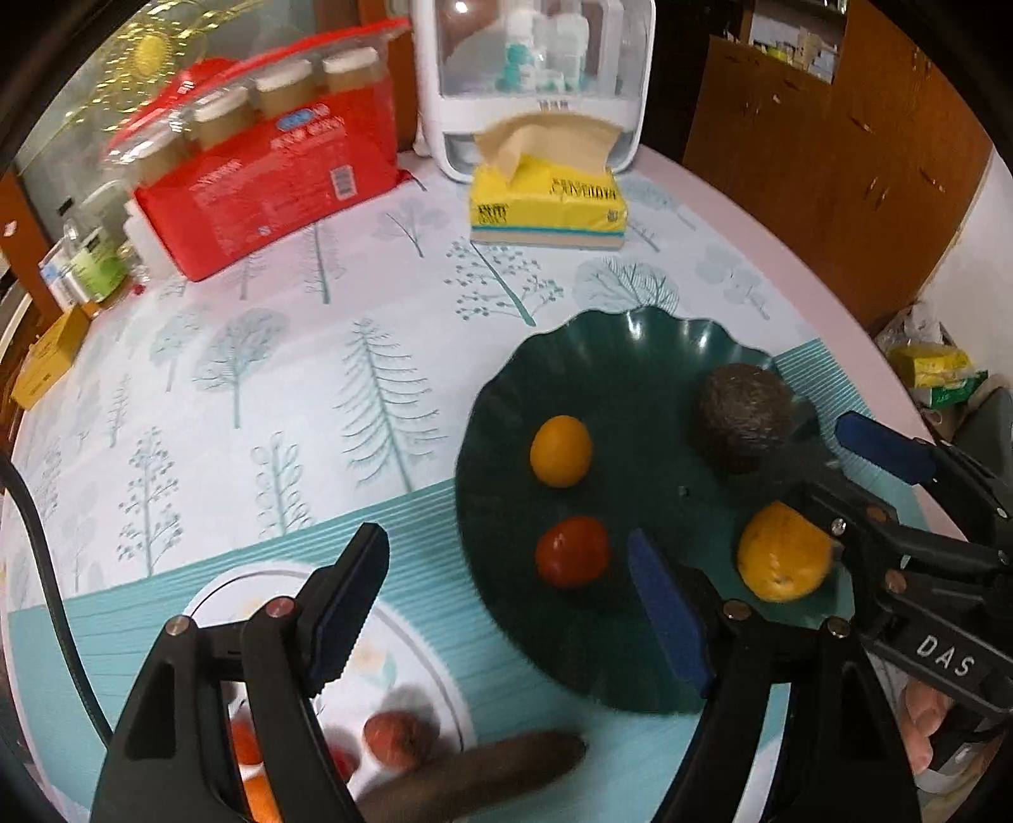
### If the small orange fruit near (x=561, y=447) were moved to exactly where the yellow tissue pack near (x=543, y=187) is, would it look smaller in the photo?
Yes

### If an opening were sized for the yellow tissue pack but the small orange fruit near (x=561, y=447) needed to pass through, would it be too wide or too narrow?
Too wide

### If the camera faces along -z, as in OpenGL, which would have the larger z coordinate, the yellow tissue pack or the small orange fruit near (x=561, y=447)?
The small orange fruit

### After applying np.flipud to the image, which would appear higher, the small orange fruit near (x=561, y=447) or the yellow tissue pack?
The small orange fruit

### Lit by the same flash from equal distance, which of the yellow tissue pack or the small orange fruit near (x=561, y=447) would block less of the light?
The small orange fruit

